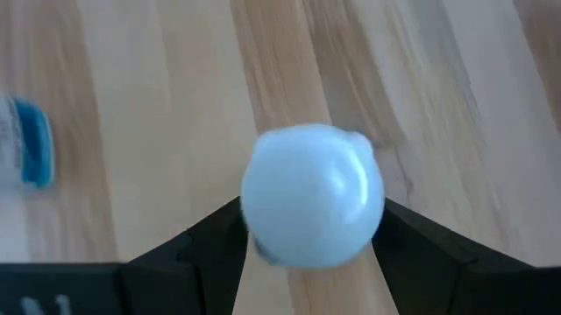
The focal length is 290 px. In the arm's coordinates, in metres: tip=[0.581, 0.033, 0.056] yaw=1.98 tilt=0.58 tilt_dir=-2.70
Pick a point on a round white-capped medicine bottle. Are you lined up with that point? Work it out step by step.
Round white-capped medicine bottle: at (312, 194)
Where the gripper would land: (310, 207)
Error right in the picture ≈ -0.001 m
Error up in the picture ≈ 0.002 m
Picture right, in the arm's axes = (cos(yaw), sin(yaw)) = (cos(1.98), sin(1.98)) = (-0.398, 0.917)
Picture up, in the arm's axes = (-sin(yaw), cos(yaw)) = (-0.917, -0.398)
Move = error right * picture right + error up * picture up = -0.001 * (-0.398, 0.917) + 0.002 * (-0.917, -0.398) = (-0.001, -0.002) m
New position = tip + move = (0.581, 0.033) + (-0.001, -0.002) = (0.580, 0.031) m
Distance to move = sqrt((-0.001)^2 + (-0.002)^2) = 0.002 m
Lined up (within 0.02 m)? 0.002 < 0.02, so yes
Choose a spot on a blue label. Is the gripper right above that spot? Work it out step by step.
Blue label: at (27, 144)
Where the gripper would land: (310, 207)
Error right in the picture ≈ -0.136 m
Error up in the picture ≈ 0.031 m
Picture right, in the arm's axes = (cos(yaw), sin(yaw)) = (cos(1.98), sin(1.98)) = (-0.398, 0.917)
Picture up, in the arm's axes = (-sin(yaw), cos(yaw)) = (-0.917, -0.398)
Move = error right * picture right + error up * picture up = -0.136 * (-0.398, 0.917) + 0.031 * (-0.917, -0.398) = (0.026, -0.137) m
New position = tip + move = (0.581, 0.033) + (0.026, -0.137) = (0.607, -0.104) m
Distance to move = sqrt(0.026^2 + (-0.137)^2) = 0.139 m
Lined up (within 0.02 m)? 0.139 >= 0.02, so no
